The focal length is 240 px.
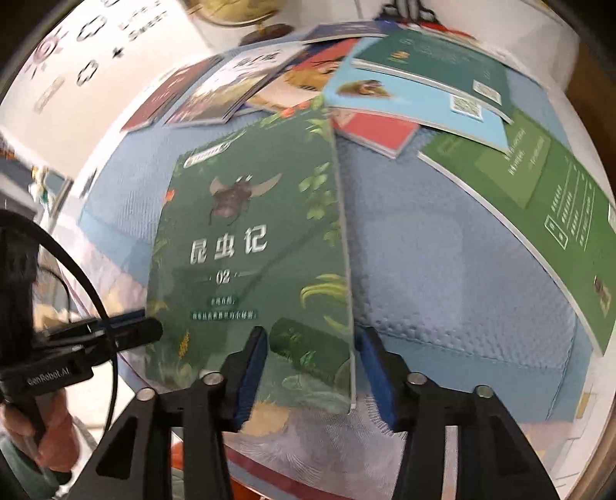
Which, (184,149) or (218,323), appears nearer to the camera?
(218,323)

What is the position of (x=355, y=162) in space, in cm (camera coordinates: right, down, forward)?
(2.9, -7.2, 14.5)

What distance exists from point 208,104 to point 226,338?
28.6 cm

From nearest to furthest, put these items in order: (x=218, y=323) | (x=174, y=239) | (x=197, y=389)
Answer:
(x=197, y=389)
(x=218, y=323)
(x=174, y=239)

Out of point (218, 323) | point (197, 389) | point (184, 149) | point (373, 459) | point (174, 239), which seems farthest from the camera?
point (184, 149)

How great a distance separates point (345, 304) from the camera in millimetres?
117

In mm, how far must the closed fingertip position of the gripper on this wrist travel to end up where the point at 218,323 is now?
59

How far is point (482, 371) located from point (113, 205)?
1.394 feet

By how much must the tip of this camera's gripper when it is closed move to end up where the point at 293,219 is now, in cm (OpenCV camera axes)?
(-1.1, -6.7, 0.9)

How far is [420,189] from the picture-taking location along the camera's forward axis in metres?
0.13

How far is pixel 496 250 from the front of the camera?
0.11m

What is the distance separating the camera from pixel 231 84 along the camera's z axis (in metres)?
0.23

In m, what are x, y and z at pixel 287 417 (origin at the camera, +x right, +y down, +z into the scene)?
(-0.014, 0.086, 0.121)

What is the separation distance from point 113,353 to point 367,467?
0.556 feet

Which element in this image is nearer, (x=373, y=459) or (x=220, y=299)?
(x=373, y=459)

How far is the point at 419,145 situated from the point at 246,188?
0.13 meters

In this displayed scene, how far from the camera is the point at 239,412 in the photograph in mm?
65

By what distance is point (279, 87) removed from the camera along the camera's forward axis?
0.608 ft

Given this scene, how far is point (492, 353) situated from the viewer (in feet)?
0.32

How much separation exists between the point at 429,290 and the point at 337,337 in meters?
0.05

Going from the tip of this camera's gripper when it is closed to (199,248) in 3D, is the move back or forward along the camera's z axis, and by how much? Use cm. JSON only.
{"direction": "forward", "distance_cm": 2.8}

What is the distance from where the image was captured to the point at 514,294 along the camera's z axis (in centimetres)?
10.0

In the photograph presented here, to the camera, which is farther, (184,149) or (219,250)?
(184,149)

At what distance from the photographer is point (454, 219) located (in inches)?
4.68

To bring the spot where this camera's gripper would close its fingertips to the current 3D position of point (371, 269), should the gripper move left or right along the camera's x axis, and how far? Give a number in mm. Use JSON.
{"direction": "right", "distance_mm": 31}

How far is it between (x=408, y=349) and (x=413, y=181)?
9.8 centimetres

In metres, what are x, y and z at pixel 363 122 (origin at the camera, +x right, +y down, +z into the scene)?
(0.039, -0.111, 0.148)
